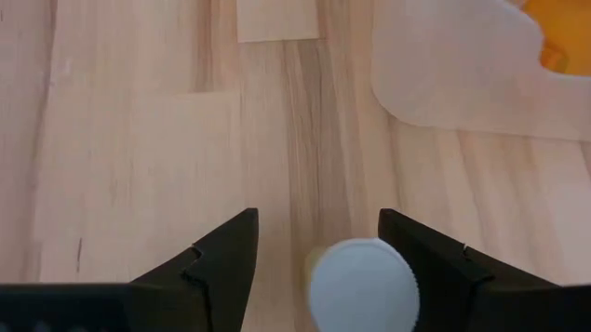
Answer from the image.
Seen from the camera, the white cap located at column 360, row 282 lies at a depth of 6.7 cm.
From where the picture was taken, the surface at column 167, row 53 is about 15.2 cm away.
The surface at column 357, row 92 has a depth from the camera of 14.6 cm.
